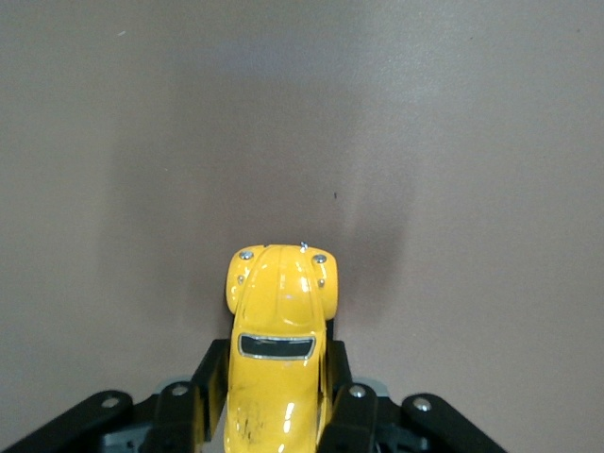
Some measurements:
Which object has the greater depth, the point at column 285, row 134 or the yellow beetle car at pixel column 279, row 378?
The point at column 285, row 134.
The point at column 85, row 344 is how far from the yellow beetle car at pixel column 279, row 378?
~10.2 cm.
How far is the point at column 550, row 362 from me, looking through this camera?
~16.9 cm.
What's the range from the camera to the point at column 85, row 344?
~17.1 cm.
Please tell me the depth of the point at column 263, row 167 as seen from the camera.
~16.8 cm.
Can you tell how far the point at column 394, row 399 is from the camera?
~17.1 cm.
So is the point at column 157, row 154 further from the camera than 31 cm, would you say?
No.
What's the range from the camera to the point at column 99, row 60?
~16.8 cm.
